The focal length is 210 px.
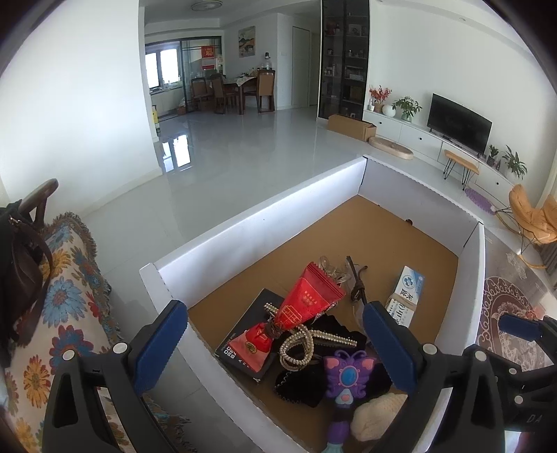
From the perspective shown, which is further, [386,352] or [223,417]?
[223,417]

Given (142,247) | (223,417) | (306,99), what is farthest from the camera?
(306,99)

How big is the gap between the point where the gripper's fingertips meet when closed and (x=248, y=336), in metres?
0.095

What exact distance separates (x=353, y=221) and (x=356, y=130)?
262.8 cm

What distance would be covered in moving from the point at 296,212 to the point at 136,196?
1.649m

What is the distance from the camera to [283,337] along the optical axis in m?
0.197

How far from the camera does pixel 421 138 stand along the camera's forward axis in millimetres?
2040

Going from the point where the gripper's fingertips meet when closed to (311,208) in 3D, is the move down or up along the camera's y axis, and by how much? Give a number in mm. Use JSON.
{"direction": "up", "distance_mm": 91}

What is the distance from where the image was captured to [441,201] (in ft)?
1.096

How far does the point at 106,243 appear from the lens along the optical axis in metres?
1.081

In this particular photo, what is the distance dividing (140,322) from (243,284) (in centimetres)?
74.6

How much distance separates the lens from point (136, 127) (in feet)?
4.004

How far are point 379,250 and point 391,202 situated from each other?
0.478 ft

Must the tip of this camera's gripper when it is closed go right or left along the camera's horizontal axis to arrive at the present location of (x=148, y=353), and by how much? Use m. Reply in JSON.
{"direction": "left", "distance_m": 0.047}

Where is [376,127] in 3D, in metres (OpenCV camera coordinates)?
(1.411, -1.534, 2.370)

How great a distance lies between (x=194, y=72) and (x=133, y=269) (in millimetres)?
5371

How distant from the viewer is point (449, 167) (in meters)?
1.868

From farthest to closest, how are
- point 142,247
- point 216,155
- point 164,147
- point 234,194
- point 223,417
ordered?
point 164,147
point 216,155
point 234,194
point 142,247
point 223,417

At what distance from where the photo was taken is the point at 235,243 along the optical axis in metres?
0.278

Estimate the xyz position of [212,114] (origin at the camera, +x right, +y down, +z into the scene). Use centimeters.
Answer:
(-123.6, -259.3, 374.9)

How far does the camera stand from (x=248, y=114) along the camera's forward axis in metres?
3.500

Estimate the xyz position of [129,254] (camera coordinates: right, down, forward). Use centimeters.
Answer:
(-81.1, 8.0, 102.5)

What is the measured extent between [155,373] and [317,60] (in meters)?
5.512

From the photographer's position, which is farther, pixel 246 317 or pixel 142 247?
pixel 142 247

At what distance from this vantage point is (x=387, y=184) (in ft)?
1.361

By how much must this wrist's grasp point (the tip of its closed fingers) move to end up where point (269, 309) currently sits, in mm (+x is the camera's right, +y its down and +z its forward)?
(-3, 40, 94)

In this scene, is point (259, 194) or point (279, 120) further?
point (279, 120)
